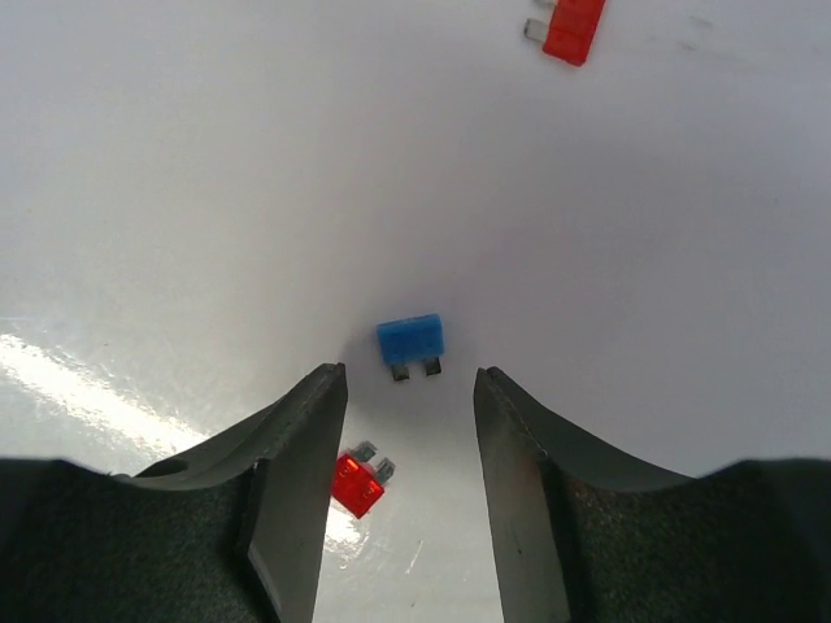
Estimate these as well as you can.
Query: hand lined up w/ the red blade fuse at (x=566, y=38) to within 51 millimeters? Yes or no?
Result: No.
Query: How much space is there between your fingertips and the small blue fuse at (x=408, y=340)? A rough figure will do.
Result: Approx. 11 millimeters.
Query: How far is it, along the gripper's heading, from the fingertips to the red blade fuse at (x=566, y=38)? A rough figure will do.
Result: Approx. 68 millimeters.
